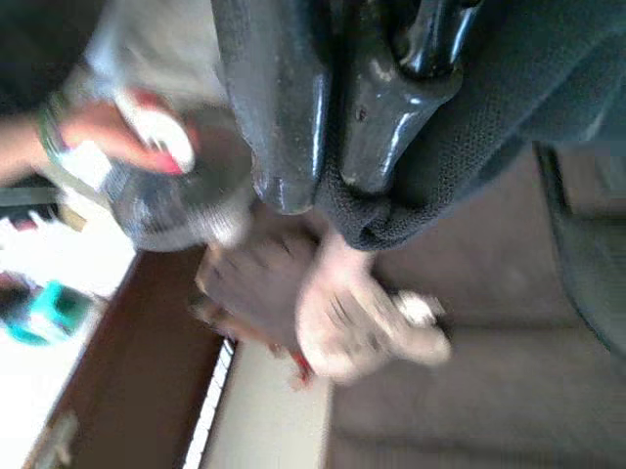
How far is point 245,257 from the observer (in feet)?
2.765

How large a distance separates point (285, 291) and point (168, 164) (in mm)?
446

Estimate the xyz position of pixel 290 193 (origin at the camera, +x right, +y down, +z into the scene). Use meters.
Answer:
(-0.005, -0.010, 0.080)

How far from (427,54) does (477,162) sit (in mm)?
24

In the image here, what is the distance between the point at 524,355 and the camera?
0.883 metres

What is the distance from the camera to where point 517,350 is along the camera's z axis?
892 mm

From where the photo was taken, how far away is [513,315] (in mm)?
890

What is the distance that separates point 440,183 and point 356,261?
2.175 feet

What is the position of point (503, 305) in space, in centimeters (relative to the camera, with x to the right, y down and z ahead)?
(41.9, 14.3, 85.1)

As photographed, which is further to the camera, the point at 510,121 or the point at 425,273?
the point at 425,273

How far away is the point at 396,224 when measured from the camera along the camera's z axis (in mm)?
82

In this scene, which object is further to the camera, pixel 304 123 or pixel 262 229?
pixel 262 229

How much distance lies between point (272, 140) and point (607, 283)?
1.387ft

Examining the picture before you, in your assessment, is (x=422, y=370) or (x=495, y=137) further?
(x=422, y=370)

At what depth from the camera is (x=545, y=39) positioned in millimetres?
62

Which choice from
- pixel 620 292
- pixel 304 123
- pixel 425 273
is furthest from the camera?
pixel 425 273

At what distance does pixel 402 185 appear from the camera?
8.0 cm

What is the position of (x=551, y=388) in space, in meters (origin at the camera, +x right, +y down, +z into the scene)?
(0.529, 0.329, 0.853)

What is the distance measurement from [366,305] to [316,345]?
0.429ft

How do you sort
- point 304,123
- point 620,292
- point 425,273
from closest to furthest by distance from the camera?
point 304,123 < point 620,292 < point 425,273

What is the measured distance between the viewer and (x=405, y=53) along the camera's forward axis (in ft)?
0.189

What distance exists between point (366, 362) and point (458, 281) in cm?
26.1

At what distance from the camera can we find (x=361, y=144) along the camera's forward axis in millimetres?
66
